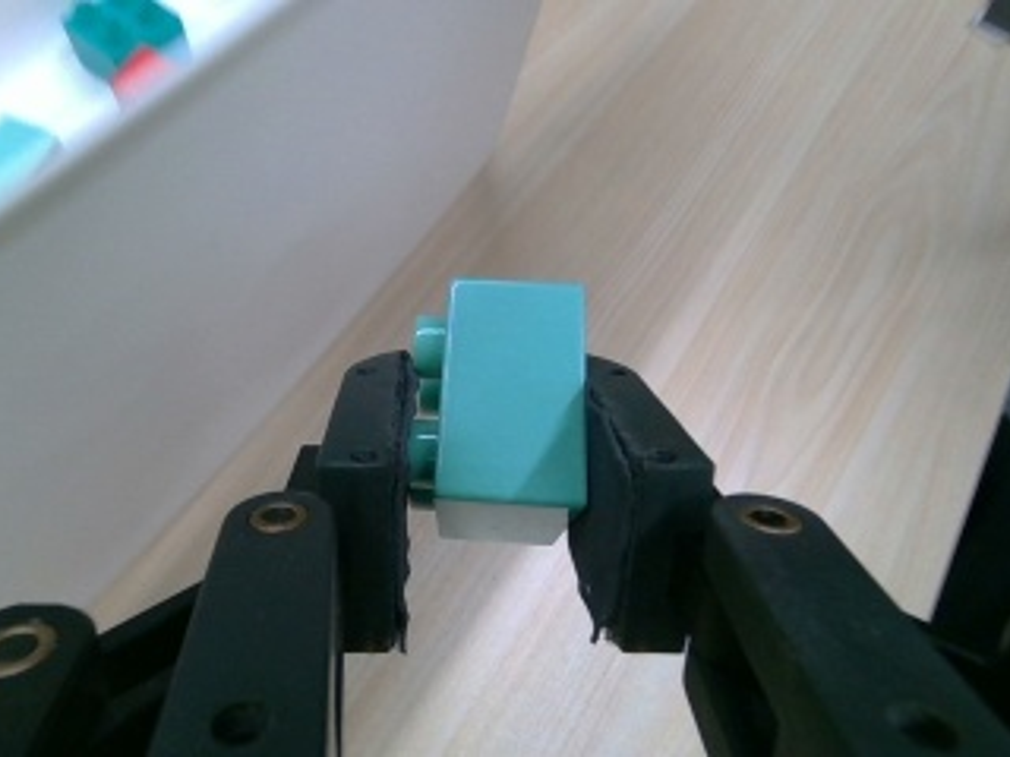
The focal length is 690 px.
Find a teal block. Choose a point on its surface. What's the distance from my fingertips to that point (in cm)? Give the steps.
Where the fingertips would meet: at (491, 417), depth ≈ 11.2 cm
Teal block: at (500, 354), depth ≈ 9.8 cm
Ahead = object depth - fingertip depth = 9.8 - 11.2 = -1.4 cm
Right of the fingertips ≈ 0.0 cm
Down from the fingertips ≈ -1.0 cm
Straight-line distance = √(ahead² + right² + down²) = √((-1.4)² + 0.0² + (-1.0)²) = 1.7 cm
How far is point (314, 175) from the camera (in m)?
0.133
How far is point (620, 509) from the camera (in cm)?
7.7
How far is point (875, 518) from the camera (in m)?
0.230
